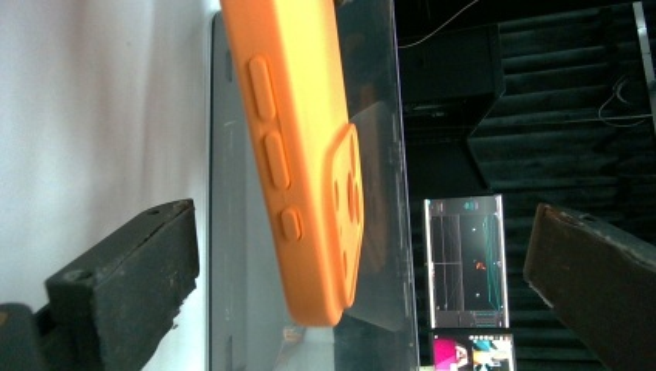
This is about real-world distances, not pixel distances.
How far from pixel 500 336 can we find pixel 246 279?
1595 mm

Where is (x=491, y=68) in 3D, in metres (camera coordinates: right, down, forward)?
(0.615, -0.439, 1.260)

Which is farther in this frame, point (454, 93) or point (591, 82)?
point (591, 82)

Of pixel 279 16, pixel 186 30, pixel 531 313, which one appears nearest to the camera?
pixel 279 16

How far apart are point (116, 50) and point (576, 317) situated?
0.16 metres

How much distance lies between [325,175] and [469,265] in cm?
157.8

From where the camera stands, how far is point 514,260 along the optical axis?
1.83 metres

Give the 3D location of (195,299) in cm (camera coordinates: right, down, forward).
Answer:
(-6.2, 5.3, 15.7)

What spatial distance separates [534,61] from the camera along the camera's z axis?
185.2 cm

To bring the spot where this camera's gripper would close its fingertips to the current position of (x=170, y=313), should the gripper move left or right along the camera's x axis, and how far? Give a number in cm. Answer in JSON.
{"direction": "left", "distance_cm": 4.3}

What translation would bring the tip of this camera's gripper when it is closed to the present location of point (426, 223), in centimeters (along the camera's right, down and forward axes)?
(43.3, 16.5, 140.0)

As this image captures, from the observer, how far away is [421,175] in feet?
5.22

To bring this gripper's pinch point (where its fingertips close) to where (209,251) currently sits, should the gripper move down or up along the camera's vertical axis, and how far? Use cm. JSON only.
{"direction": "down", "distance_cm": 2.6}

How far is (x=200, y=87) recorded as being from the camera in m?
0.17

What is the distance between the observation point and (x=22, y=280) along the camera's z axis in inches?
3.44

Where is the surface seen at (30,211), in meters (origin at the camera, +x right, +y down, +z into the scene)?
(-0.081, 0.007, 0.090)

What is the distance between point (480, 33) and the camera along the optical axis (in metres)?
1.26

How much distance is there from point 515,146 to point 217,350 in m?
2.04

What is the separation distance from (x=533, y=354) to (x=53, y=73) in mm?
2228

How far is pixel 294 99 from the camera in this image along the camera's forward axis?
2.56 inches

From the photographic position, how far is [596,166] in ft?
5.82

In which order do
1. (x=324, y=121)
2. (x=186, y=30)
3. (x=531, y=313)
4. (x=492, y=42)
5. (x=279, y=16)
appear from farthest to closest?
(x=531, y=313) → (x=492, y=42) → (x=186, y=30) → (x=324, y=121) → (x=279, y=16)

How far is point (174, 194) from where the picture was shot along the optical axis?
148mm

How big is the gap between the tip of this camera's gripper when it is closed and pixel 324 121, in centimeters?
3.7

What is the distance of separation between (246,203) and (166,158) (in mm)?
41

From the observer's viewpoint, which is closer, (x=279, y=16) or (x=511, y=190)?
(x=279, y=16)

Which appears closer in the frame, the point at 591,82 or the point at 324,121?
the point at 324,121
